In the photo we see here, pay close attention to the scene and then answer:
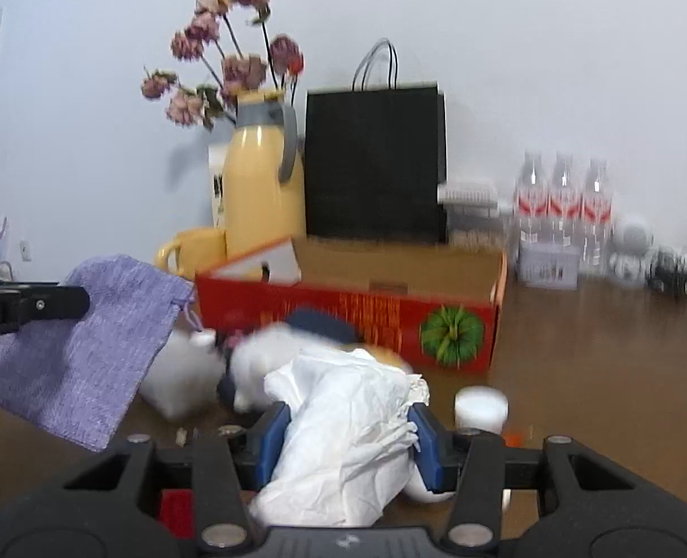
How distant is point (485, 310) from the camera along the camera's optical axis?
34.5 centimetres

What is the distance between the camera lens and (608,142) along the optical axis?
0.65 meters

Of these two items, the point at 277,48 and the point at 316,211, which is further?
the point at 316,211

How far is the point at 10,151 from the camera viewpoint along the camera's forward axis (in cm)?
130.4

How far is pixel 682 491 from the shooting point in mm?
186

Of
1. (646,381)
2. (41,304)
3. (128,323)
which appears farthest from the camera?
(646,381)

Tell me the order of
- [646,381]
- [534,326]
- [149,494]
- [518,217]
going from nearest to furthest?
[149,494]
[646,381]
[534,326]
[518,217]

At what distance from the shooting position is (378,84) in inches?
30.90

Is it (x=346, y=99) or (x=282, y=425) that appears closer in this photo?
(x=282, y=425)

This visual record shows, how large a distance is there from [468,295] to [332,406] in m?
0.49

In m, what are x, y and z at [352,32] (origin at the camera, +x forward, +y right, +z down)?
(0.770, 0.017, -0.518)

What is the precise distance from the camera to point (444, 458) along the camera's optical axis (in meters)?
0.09

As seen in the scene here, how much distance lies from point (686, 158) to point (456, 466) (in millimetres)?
866

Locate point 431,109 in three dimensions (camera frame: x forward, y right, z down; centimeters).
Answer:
(65.1, 14.4, -28.4)

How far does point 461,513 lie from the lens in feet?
0.20

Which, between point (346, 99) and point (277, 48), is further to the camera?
point (346, 99)

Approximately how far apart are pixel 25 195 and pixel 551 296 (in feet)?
5.91

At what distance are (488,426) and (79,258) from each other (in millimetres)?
1430

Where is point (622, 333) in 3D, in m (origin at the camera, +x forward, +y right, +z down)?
(0.443, 0.353, 0.062)

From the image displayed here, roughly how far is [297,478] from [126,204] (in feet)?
4.00

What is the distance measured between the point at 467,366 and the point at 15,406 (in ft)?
1.18

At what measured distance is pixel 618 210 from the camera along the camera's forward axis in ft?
2.22

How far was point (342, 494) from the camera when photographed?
9.8 cm
